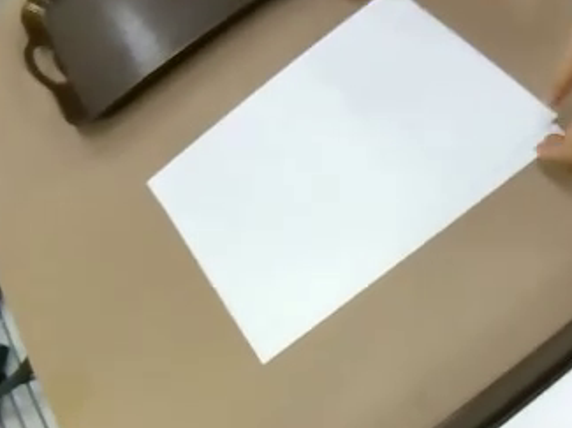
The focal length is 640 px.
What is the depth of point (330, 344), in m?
0.466
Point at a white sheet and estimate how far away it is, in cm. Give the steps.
Position in the image: (391, 127)
Edge pixels: (203, 271), (483, 57)
Span in pixels = sqrt((483 - 203)^2 + (271 - 57)^2) = 352 px
Physical span ≈ 29.9 cm
Depth = focal length * physical span / span in pixels = 640 * 29.9 / 352 = 54.4 cm
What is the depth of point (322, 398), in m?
0.456
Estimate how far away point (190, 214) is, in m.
0.538
